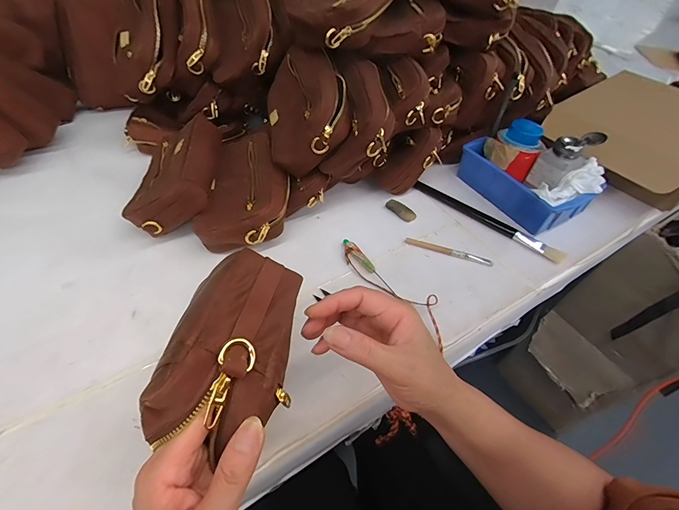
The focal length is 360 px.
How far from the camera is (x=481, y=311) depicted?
472 millimetres

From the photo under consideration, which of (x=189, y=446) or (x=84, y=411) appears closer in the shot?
(x=189, y=446)

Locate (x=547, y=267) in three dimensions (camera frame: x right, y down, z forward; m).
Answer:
(0.310, 0.019, 0.532)

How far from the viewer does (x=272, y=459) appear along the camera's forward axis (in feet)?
1.150

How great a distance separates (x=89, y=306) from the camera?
44.2 centimetres

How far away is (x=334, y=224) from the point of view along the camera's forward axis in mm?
565

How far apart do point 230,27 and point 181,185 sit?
308 mm

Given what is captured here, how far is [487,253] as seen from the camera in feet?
1.761

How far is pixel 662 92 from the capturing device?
77.5 centimetres

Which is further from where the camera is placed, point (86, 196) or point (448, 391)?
point (86, 196)

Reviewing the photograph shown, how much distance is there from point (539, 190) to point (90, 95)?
85.7 cm

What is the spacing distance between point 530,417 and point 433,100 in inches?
42.30

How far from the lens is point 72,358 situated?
40.5 cm

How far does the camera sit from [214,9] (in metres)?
0.593

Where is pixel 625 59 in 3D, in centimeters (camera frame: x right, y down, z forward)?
(84.0, -57.2, 104.8)

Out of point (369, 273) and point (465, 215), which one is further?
point (465, 215)

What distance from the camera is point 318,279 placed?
1.608 feet

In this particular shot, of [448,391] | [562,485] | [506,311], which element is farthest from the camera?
[506,311]

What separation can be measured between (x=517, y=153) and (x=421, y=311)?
1.104 feet

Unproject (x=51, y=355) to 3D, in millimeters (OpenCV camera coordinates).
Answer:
(-328, 114, 407)

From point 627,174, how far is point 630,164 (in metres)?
0.040

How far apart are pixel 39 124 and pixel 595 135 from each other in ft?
2.983

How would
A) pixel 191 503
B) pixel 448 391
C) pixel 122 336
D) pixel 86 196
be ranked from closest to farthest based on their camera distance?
pixel 191 503, pixel 448 391, pixel 122 336, pixel 86 196
